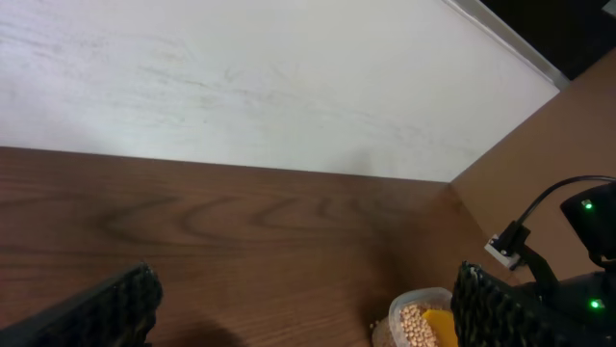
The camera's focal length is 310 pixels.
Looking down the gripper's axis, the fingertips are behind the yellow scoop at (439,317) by 24.1 centimetres.
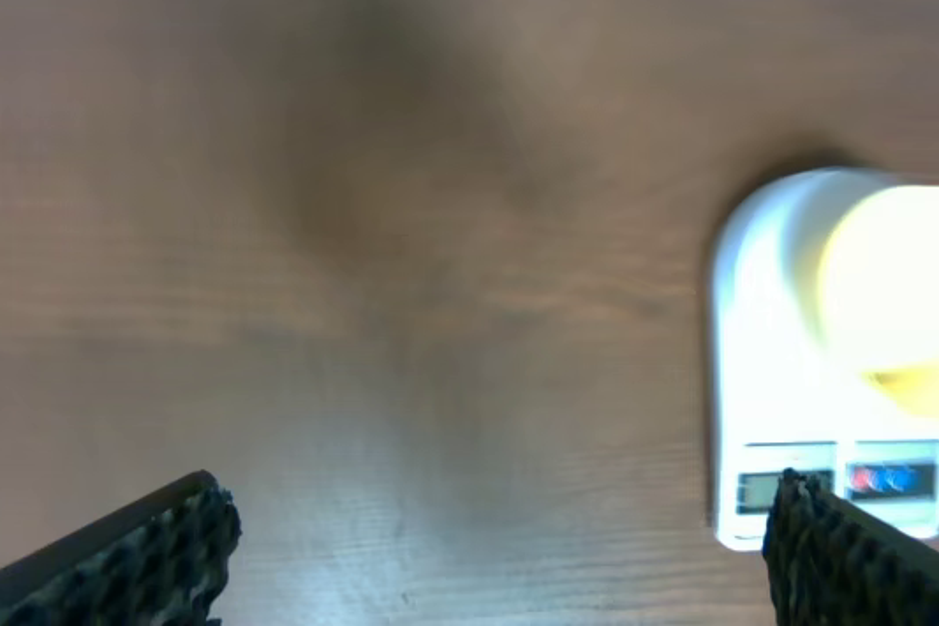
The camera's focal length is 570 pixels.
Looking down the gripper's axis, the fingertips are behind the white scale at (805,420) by 20.4 centimetres.
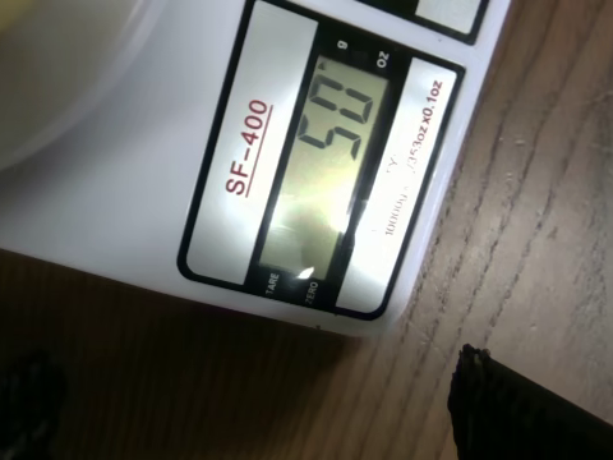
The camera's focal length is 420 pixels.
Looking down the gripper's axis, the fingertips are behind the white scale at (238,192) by 2.3 centimetres.
